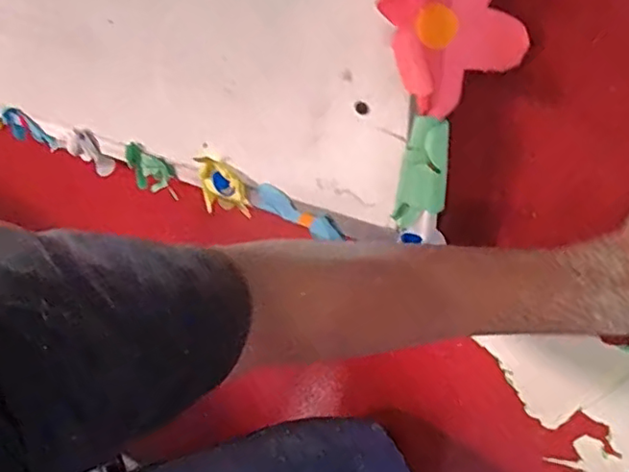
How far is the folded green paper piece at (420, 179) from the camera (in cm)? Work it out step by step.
Opposite edges: (425, 115), (404, 230)
Real size ~ 7.8 cm
Apparent size = sqrt((425 - 404)**2 + (230 - 115)**2) = 117 px
Focal length ~ 610 px
Depth = focal length * real size / apparent size = 610 * 7.8 / 117 = 40.7 cm
